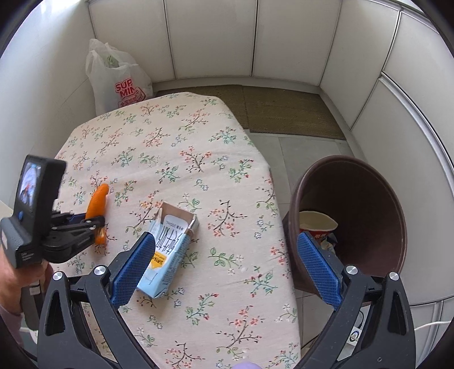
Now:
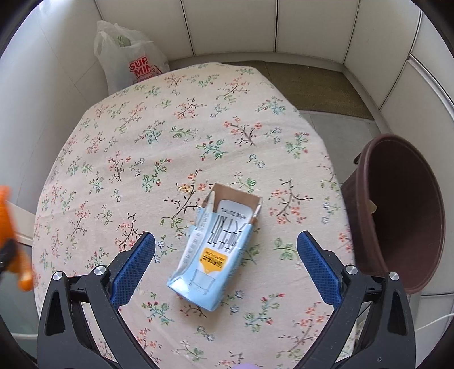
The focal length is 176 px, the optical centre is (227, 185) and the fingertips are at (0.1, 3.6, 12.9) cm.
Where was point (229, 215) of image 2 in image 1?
[171, 227]
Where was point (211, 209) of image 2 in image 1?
[159, 221]
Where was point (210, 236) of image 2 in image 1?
[158, 241]
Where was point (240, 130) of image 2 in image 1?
[192, 159]
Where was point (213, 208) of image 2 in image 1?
[161, 220]
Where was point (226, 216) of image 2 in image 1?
[169, 227]
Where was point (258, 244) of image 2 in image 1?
[196, 251]
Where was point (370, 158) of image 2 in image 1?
[308, 179]
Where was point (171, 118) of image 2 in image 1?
[141, 145]
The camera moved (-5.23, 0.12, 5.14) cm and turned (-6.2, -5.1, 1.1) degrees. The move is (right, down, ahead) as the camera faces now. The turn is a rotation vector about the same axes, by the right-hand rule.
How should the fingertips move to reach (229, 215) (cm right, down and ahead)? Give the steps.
In image 1: (171, 227)
Lens distortion: too large to triangulate
Depth by eye ~ 16.6 cm
Right of the camera = (x - centre x) * depth / focal length = (229 - 227) * 16.6 / 176 = 0.2 cm
Down from the camera = (y - centre y) * depth / focal length = (215 - 185) * 16.6 / 176 = 2.8 cm
From the fingertips = (right, down, depth) - fingertips = (0.2, 2.8, 16.6) - (0.1, 3.6, 12.9) = (0.1, -0.8, 3.7) cm
Between the fingers? no
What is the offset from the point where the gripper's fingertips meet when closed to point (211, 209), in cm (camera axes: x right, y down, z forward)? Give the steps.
In image 1: (159, 221)
Lens distortion: too large to triangulate
Depth by eye ~ 17.2 cm
Right of the camera = (x - centre x) * depth / focal length = (211 - 227) * 17.2 / 176 = -1.6 cm
Down from the camera = (y - centre y) * depth / focal length = (209 - 185) * 17.2 / 176 = 2.3 cm
From the fingertips = (right, down, depth) - fingertips = (-1.6, 2.3, 17.2) - (0.1, 3.6, 12.9) = (-1.7, -1.3, 4.3) cm
Between the fingers? no
